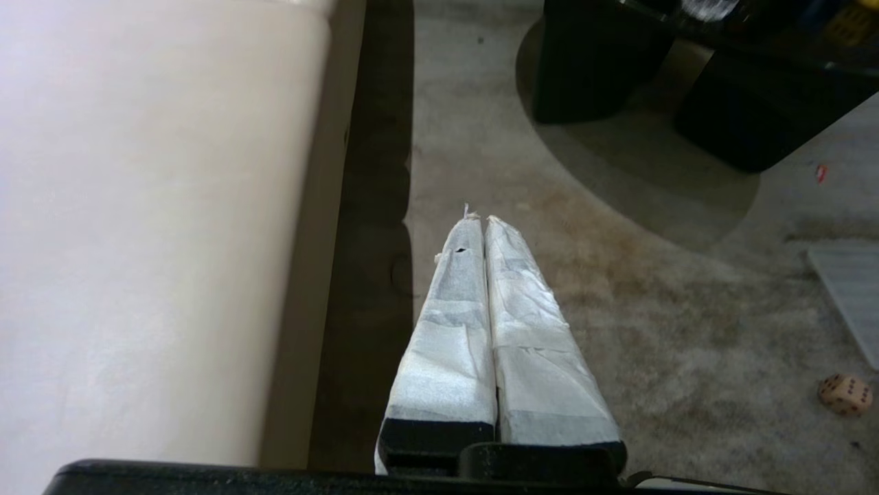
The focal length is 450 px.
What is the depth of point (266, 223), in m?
0.34
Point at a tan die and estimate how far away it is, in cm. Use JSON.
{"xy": [845, 394], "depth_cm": 71.9}
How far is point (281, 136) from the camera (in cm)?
39.4
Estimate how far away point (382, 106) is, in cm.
106.1
